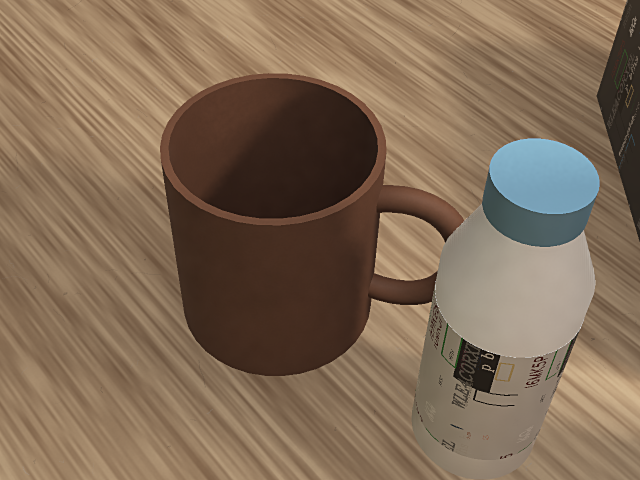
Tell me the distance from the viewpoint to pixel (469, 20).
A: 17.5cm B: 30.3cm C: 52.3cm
C
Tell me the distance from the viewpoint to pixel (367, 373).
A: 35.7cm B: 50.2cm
A
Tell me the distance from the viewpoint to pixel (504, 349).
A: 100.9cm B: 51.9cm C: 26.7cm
C
